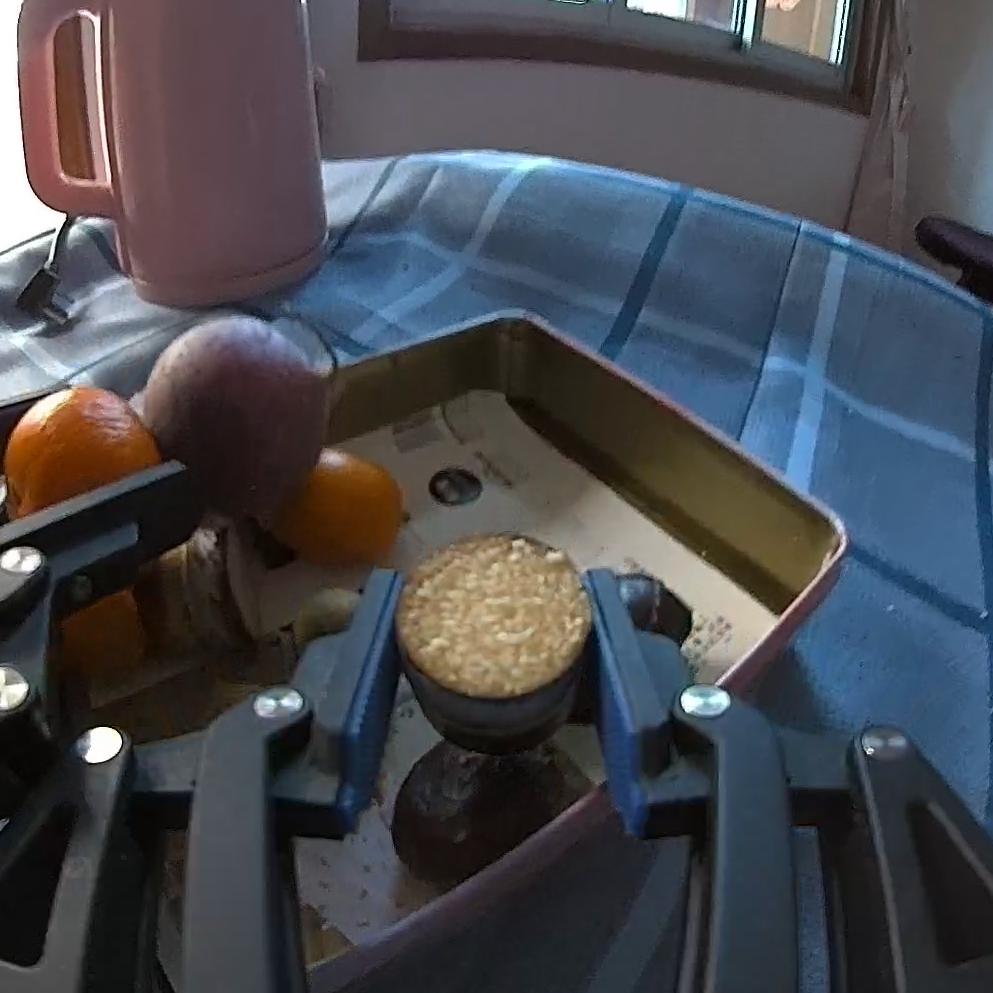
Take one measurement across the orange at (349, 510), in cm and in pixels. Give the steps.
Real size ≈ 3.6 cm
Edge pixels: (312, 562), (381, 467)
Size in pixels = √((381 - 312)² + (562 - 467)²) = 117 px
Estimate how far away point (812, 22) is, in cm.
154.9
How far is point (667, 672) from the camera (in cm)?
8.7
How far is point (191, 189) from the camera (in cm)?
29.7
